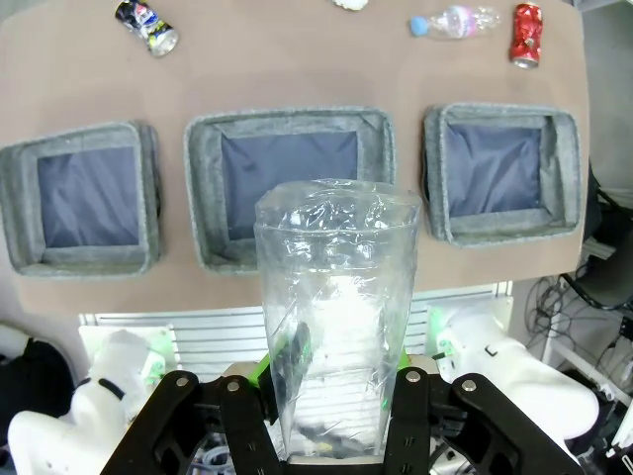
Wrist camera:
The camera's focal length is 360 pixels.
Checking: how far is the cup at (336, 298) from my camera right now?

It's 9.8 centimeters away.

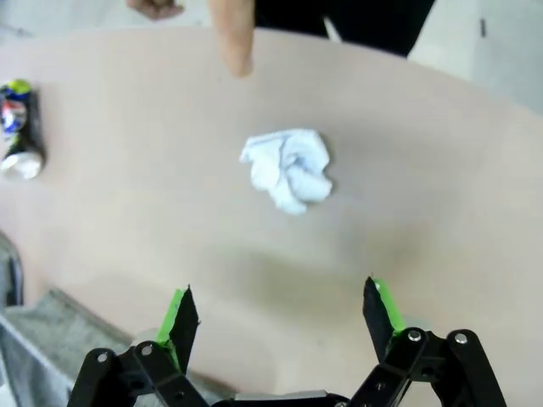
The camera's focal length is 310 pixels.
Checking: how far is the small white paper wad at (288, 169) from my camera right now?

It's 18.6 centimeters away.

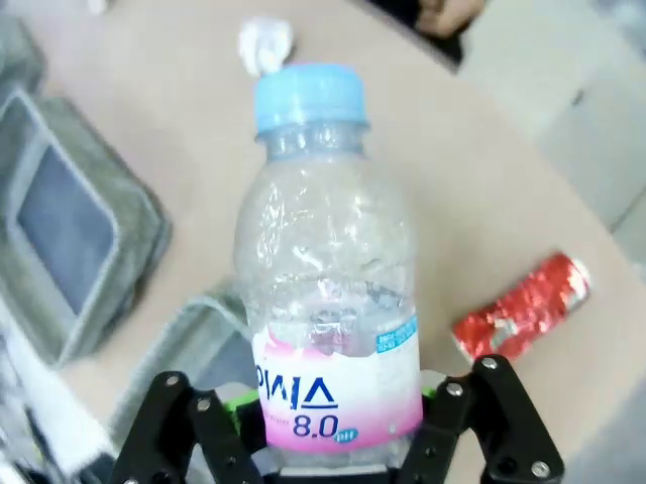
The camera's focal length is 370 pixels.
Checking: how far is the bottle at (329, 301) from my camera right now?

It's 9.0 centimeters away.

